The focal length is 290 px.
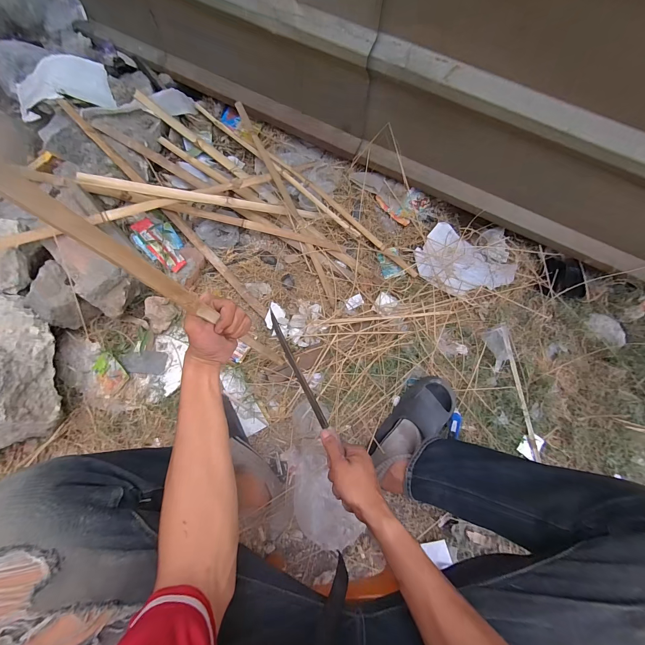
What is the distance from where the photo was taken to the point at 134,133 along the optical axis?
0.889 m

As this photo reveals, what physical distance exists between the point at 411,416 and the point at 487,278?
47.5 centimetres

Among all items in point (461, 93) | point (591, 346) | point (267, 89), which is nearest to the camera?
point (461, 93)

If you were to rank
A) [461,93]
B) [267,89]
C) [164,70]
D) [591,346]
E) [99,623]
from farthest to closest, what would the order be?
[164,70] → [267,89] → [591,346] → [461,93] → [99,623]

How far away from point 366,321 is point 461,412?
0.339m

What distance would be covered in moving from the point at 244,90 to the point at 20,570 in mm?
1171

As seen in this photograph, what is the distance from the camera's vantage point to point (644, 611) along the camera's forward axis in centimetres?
31.2

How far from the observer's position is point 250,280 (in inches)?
33.71

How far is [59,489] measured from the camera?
0.290 meters

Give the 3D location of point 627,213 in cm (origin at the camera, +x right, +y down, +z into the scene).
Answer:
(78.7, -28.0, 75.1)

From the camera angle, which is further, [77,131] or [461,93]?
[77,131]

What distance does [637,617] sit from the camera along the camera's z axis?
31.4 centimetres

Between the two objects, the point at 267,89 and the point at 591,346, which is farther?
the point at 267,89

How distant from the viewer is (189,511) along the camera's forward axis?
331mm

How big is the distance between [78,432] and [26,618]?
23.06 inches

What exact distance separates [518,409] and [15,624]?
904 millimetres

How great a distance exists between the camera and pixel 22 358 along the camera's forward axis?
0.620 metres

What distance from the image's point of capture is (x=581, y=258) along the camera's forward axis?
0.825 meters

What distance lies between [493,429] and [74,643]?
80.1cm

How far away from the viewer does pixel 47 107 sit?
0.866 metres

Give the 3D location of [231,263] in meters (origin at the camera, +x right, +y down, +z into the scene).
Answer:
(-0.267, -0.175, 0.857)

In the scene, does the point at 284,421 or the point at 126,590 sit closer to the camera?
the point at 126,590

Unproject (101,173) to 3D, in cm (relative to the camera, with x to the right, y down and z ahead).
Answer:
(-65.3, -44.1, 86.2)
